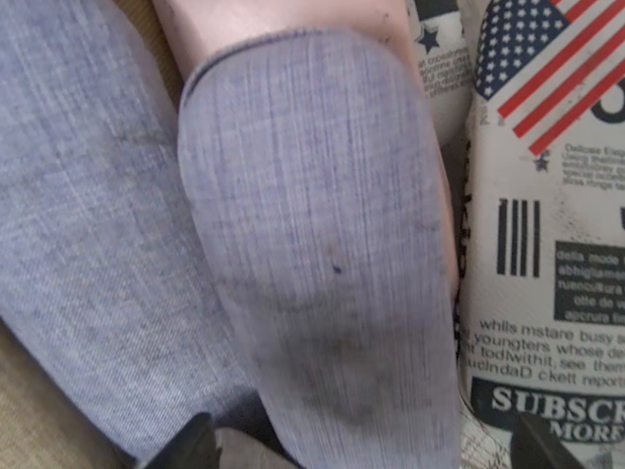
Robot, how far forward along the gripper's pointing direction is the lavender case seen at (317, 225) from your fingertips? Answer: Roughly 0.016 meters
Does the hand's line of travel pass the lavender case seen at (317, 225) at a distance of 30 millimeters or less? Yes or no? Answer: No
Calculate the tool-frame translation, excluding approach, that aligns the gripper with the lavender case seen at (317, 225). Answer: Left: 0.010 meters; up: 0.043 meters
